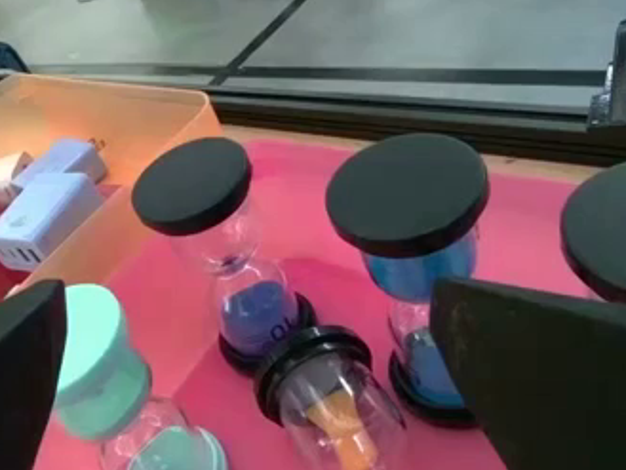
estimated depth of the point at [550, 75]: 71.1 in.
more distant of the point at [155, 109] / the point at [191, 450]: The point at [155, 109].
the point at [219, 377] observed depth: 11.1 in.
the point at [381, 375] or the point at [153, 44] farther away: The point at [153, 44].
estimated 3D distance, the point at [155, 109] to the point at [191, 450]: 8.9 in.
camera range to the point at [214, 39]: 107.1 in.
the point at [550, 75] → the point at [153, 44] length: 73.1 in.
